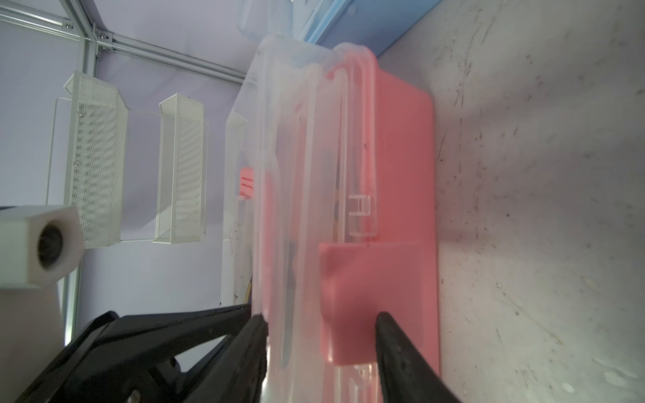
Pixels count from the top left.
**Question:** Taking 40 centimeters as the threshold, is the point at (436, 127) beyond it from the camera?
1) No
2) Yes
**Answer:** 1

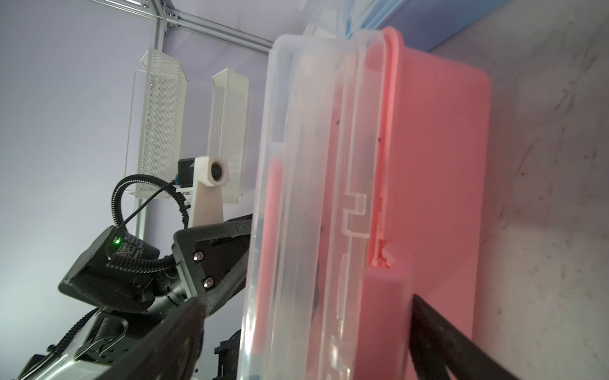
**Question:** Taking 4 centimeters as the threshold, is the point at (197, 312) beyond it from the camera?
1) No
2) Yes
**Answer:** 2

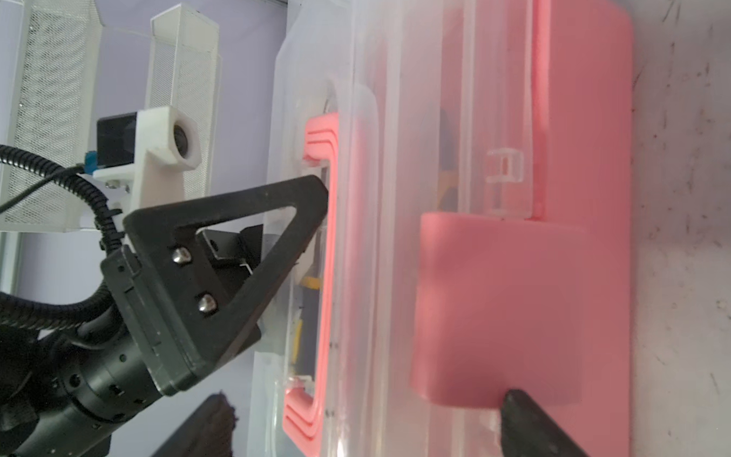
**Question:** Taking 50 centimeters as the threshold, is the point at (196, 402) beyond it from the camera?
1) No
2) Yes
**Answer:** 2

